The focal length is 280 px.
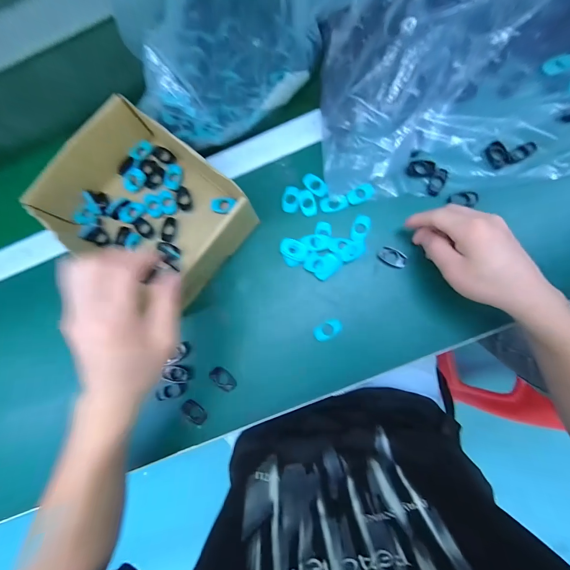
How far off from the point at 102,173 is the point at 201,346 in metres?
0.26

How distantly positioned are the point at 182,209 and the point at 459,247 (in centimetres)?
31.9

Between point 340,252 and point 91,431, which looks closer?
point 91,431

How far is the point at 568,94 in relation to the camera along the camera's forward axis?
0.33 meters

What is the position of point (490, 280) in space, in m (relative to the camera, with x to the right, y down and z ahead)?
(0.177, -0.004, 0.245)

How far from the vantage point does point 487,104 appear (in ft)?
1.13

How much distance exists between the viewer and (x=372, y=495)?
28.3 centimetres

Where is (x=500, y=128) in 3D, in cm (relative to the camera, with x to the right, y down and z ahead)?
(25.5, -18.5, 33.7)

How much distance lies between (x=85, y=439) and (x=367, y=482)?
0.874 feet

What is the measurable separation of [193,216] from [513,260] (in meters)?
0.35

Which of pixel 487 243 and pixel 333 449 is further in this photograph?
pixel 333 449

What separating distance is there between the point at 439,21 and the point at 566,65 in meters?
0.18

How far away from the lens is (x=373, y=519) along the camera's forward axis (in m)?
0.26

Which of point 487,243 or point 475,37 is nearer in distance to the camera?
point 487,243

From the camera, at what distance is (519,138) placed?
0.33 metres

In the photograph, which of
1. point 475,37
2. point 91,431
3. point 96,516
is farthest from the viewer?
point 475,37

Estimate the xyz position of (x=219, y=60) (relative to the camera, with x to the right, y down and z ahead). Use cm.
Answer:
(-8.1, -27.7, 35.2)

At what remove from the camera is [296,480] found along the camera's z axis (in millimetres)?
336

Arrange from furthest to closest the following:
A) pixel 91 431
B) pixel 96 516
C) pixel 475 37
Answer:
pixel 475 37 → pixel 96 516 → pixel 91 431

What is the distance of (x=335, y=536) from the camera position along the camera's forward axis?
250 millimetres

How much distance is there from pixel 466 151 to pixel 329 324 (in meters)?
0.26

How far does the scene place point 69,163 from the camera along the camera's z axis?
0.34 meters

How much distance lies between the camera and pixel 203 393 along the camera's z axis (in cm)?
39.8
